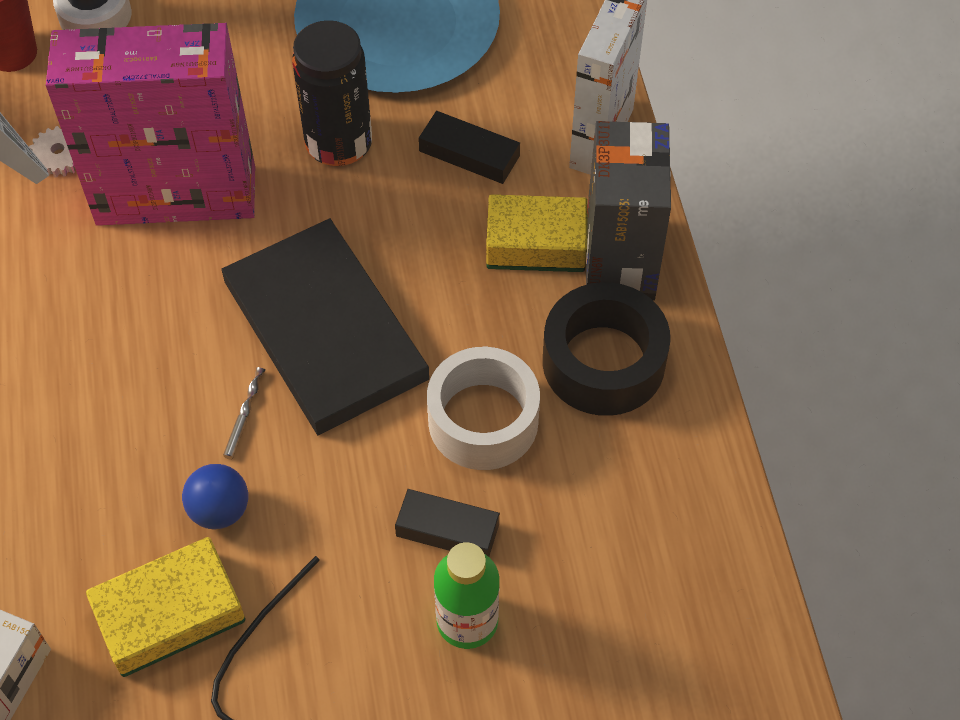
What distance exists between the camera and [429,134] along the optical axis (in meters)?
1.58

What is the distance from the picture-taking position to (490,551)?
1365 millimetres

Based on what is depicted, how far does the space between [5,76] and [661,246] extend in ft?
2.37

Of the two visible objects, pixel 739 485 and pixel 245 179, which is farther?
pixel 245 179

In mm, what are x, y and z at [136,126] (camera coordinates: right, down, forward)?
(-310, -211, 1422)

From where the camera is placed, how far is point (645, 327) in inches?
56.64

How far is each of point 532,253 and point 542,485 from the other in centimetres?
23.2

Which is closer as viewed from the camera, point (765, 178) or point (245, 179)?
point (245, 179)

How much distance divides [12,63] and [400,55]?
40.3cm

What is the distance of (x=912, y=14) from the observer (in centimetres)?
270.3

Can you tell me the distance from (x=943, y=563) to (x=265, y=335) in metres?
1.15

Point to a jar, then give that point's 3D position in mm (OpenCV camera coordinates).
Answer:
(332, 92), at (-139, -252, 1482)

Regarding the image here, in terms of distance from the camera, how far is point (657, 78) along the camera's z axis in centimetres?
263.0

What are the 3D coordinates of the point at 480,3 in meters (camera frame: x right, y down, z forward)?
(0.001, -0.380, 1.680)

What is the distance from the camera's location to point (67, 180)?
1.58 meters

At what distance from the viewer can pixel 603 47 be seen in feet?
4.73

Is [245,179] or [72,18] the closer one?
[245,179]

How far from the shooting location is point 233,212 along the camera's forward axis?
154.1cm
